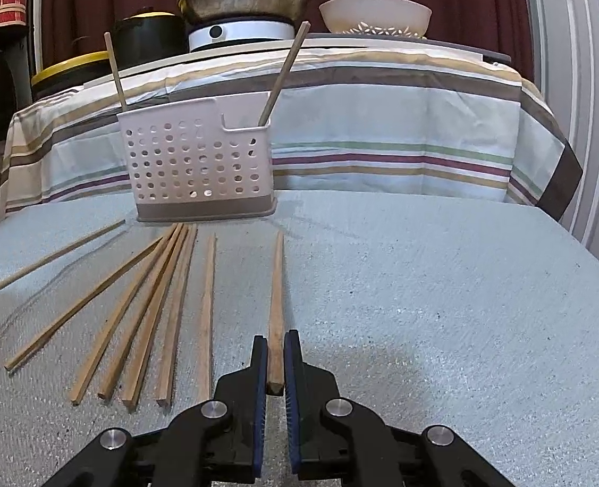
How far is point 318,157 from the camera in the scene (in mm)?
543

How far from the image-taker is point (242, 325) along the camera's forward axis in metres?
0.21

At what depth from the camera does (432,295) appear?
0.24m

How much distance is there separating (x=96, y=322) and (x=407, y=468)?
0.24 m

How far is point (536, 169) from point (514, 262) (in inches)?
12.08

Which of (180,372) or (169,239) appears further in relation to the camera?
(169,239)

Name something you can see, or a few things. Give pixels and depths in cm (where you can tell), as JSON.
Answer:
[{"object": "grey mat", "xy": [456, 332], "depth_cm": 19.6}, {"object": "square chopstick", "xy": [277, 294]}]

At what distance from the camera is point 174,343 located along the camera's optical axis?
190 millimetres

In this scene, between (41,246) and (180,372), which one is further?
(41,246)

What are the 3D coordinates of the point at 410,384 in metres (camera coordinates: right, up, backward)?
(0.063, -0.077, -0.163)

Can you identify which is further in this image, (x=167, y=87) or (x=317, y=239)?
(x=167, y=87)

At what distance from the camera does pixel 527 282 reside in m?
0.24

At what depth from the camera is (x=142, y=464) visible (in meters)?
0.06

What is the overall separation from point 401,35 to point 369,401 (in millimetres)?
634

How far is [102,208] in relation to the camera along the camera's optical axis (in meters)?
0.45

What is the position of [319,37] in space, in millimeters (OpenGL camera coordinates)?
(46, 397, -537)

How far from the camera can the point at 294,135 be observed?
533 millimetres

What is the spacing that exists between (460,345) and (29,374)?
297mm
